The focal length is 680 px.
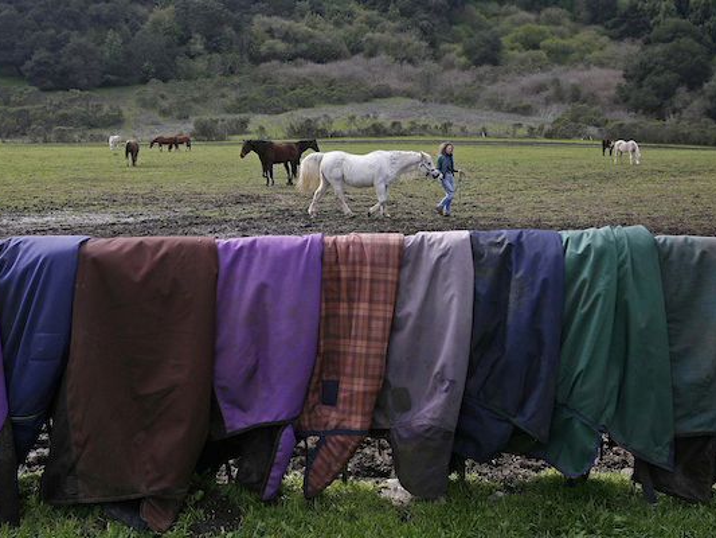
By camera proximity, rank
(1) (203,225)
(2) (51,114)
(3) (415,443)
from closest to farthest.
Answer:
(3) (415,443) → (1) (203,225) → (2) (51,114)

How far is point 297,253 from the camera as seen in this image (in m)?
3.21

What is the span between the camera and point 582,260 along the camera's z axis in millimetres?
3131

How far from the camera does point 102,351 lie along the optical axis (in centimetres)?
301

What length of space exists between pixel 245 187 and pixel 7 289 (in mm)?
16795

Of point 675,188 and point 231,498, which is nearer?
point 231,498

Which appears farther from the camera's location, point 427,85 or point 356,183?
point 427,85

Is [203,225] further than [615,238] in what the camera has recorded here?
Yes

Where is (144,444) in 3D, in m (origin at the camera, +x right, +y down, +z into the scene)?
(-0.96, 0.79, 3.05)

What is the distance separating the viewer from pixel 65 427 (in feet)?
9.92

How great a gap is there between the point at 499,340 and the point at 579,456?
63cm

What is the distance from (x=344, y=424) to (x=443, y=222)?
10.1 meters

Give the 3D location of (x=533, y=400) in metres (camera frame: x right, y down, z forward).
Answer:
(0.80, 0.59, 3.05)

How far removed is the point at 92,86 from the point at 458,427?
83.9 m

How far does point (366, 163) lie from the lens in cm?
1376

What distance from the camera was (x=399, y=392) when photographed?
3190 millimetres

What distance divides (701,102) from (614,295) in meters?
61.5

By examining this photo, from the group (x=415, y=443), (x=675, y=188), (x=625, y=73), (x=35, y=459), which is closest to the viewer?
(x=415, y=443)

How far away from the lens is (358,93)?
6656 centimetres

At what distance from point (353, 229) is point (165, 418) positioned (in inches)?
375

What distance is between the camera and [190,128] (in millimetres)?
52217

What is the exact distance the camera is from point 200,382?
120 inches

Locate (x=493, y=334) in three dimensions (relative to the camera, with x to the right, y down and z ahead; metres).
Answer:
(0.64, 0.31, 3.16)
